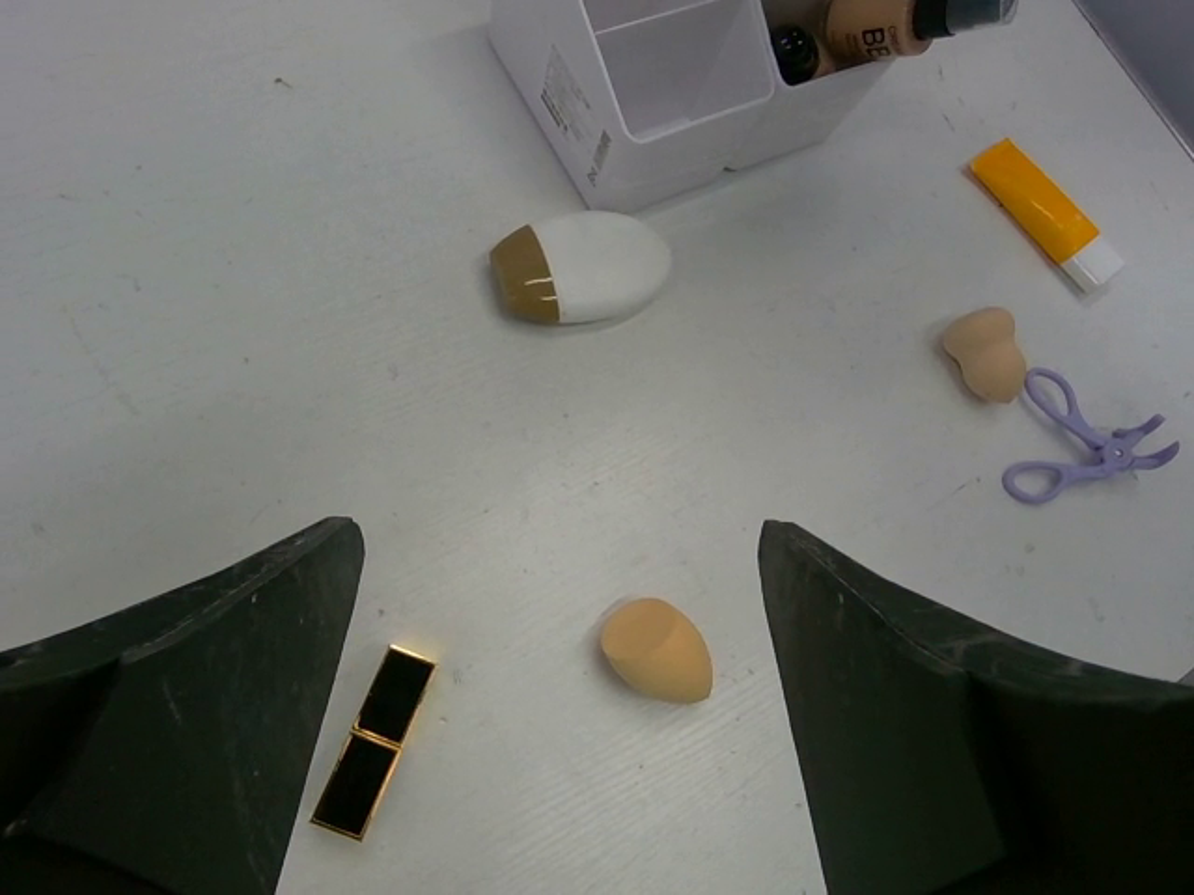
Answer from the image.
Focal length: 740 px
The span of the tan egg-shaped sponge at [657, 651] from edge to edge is 3.9 cm.
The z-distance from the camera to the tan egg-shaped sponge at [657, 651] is 31.8 cm.
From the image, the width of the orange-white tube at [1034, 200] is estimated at 3.3 cm.
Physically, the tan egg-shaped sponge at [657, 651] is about 5.6 cm in length.
